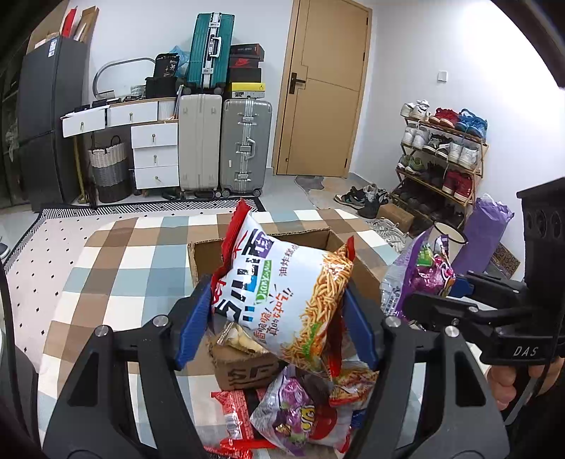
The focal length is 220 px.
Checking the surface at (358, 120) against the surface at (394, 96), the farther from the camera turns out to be the surface at (358, 120).
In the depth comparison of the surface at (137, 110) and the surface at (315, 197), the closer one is the surface at (137, 110).
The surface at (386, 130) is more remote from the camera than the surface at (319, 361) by 2.32 m.
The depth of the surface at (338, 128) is 2.77 m.
